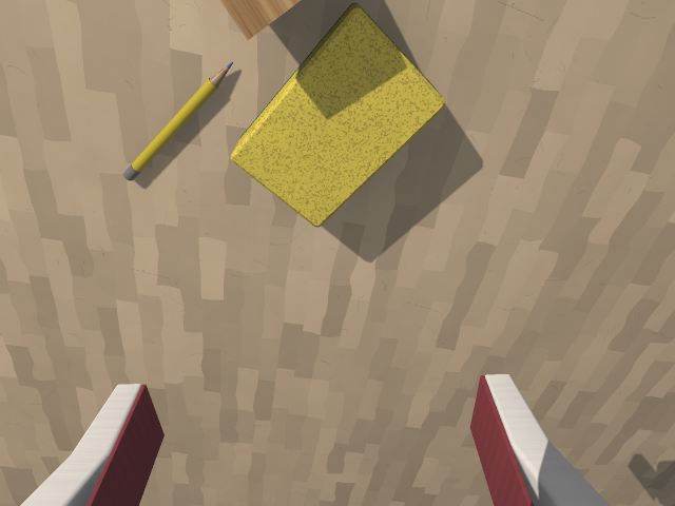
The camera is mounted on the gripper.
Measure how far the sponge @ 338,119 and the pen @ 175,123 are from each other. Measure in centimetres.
10.1 cm.

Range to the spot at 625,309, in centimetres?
35.4 cm.

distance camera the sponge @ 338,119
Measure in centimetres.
23.7 cm.

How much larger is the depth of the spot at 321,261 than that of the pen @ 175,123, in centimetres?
6.3 cm.

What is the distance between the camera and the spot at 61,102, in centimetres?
26.6 cm.

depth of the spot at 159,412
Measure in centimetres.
42.0 cm.

